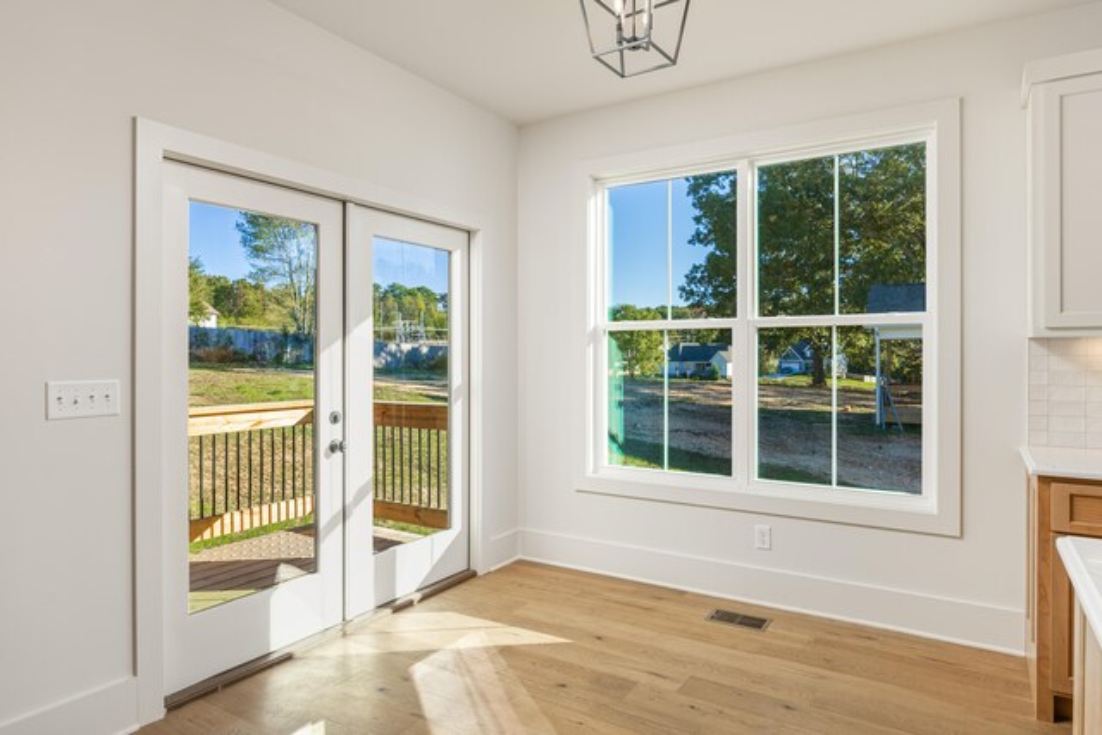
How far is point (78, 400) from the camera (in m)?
2.29
